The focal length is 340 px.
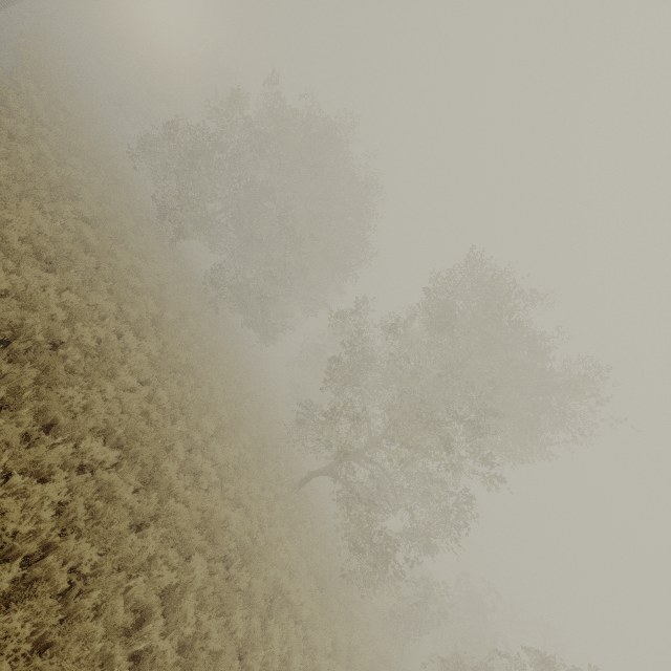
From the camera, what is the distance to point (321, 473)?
60.4 ft

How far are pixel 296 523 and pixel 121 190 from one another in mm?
21827

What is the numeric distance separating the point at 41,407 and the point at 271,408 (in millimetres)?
21334

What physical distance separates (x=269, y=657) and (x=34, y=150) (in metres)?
16.7

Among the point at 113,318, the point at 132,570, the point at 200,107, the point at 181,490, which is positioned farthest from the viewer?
the point at 200,107

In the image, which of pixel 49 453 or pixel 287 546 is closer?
pixel 49 453

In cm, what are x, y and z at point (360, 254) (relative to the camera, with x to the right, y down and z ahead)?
(219, -722, 2980)

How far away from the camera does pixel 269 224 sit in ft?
94.4

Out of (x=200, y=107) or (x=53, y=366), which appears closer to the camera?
(x=53, y=366)

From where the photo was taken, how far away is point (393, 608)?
1891 cm

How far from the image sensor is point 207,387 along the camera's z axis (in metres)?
13.9

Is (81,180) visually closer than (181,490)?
No

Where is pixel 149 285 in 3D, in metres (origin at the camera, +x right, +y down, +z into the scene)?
(-8.75, -2.34, 15.77)

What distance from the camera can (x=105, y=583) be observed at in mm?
4863

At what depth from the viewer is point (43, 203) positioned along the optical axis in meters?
10.1

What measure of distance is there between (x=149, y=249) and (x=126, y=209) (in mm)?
3007

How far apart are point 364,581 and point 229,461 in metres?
9.66

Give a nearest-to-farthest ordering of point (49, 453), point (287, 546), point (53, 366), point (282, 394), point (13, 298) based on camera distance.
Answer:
1. point (49, 453)
2. point (53, 366)
3. point (13, 298)
4. point (287, 546)
5. point (282, 394)

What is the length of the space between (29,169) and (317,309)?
25117mm

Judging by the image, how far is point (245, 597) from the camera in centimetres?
799

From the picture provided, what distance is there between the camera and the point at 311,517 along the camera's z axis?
1797 cm

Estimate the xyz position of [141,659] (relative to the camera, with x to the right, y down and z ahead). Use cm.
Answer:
(-287, 478, 495)
